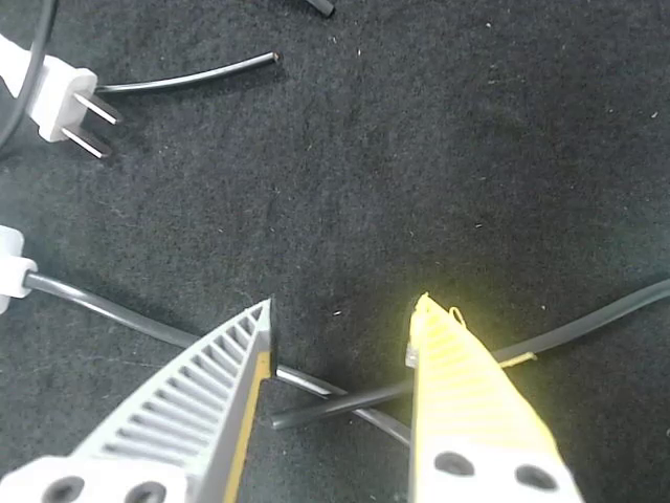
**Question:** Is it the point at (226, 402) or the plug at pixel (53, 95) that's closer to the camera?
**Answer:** The point at (226, 402).

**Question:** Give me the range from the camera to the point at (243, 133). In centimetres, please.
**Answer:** Approximately 15.8 centimetres.

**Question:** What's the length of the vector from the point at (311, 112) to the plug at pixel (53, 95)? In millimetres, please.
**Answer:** Approximately 78 millimetres.

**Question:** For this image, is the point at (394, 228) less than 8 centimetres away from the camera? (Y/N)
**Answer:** N.

